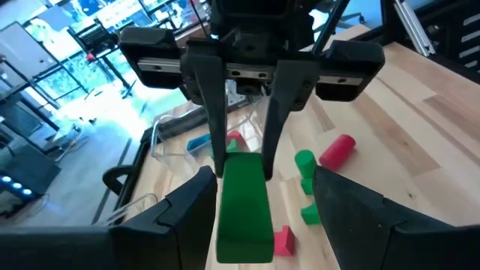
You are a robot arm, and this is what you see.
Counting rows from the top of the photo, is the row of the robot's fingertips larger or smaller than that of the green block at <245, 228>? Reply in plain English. The row number is smaller for the robot's fingertips.
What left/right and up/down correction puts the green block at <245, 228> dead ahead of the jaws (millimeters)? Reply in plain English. It needs 9mm left and 15mm down.
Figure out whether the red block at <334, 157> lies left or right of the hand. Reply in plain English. Right!
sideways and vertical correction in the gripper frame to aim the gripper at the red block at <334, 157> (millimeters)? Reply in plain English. The in-plane displacement from the gripper axis to the red block at <334, 157> amounts to 135mm right and 106mm down.
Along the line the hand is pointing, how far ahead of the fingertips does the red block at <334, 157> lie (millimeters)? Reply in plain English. About 257mm, forward only.
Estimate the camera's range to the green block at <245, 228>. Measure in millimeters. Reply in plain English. The camera is 102mm from the green block at <245, 228>.
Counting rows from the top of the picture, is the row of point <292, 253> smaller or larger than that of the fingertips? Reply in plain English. The row number is larger for point <292, 253>.
